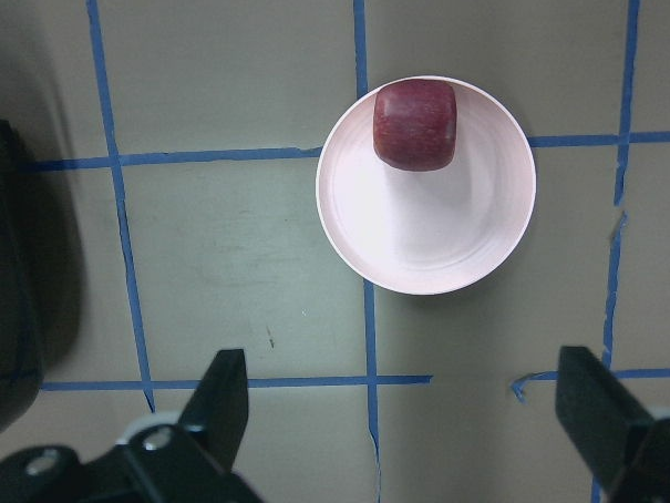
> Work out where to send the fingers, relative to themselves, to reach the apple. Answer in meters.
right: 0.022 m; up: 0.084 m; forward: 0.261 m
